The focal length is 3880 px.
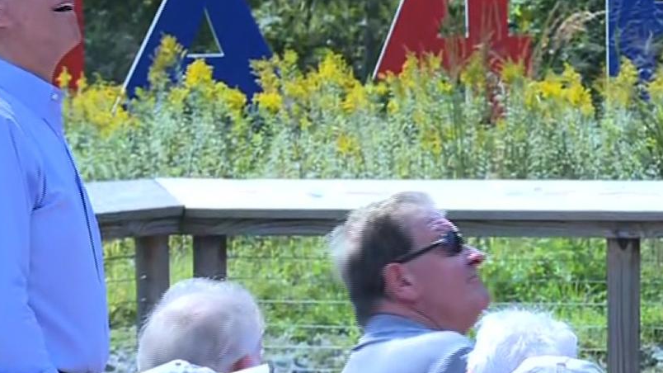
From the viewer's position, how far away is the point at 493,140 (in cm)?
1790

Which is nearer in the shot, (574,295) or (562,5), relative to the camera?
(574,295)

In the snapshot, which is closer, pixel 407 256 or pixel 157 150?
pixel 407 256

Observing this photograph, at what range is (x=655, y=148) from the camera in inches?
701

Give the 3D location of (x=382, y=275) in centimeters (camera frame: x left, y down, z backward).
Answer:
(-9, 16, -686)

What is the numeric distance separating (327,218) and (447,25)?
17260 mm

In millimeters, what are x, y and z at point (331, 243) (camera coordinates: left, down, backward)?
(-1, 108, -7285)

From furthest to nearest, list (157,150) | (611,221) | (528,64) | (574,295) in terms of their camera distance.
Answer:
(528,64) → (157,150) → (574,295) → (611,221)

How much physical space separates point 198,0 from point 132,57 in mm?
14368

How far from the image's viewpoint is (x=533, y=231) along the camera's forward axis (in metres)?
9.40

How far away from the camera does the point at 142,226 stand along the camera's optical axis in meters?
9.41

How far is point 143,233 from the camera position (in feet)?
30.9

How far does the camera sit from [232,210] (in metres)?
9.47

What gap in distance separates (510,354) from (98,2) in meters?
36.6

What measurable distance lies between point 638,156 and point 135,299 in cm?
724

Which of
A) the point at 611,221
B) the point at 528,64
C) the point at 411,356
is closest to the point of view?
the point at 411,356

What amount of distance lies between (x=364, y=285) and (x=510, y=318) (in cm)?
92

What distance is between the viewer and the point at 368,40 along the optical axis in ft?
153

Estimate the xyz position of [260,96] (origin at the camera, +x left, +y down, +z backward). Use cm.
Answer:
(37, -47, -2035)

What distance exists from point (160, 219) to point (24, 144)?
303 centimetres

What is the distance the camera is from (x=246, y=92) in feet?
83.7

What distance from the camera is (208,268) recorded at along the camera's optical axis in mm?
9753

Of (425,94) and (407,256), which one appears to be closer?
(407,256)
